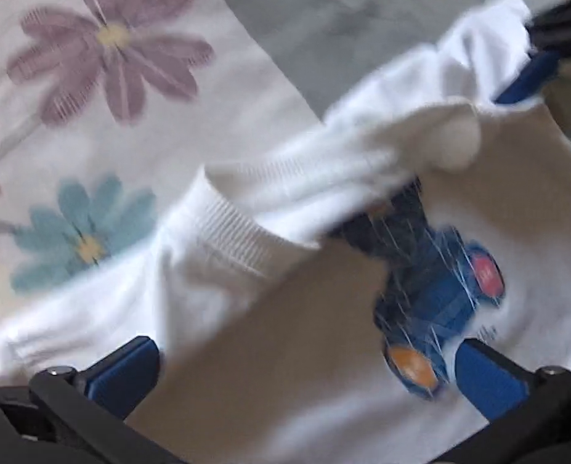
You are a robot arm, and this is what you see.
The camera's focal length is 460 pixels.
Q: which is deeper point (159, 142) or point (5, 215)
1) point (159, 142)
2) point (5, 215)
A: 1)
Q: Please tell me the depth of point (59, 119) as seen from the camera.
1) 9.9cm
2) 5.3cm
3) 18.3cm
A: 3)
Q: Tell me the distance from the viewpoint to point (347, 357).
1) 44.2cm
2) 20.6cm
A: 2)
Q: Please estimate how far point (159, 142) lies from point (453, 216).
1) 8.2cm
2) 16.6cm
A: 2)
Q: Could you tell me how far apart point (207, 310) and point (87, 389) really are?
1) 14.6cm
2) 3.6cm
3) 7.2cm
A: 3)
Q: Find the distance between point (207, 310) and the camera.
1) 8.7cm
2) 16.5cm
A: 2)
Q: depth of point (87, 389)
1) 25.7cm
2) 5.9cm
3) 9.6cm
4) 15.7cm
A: 3)
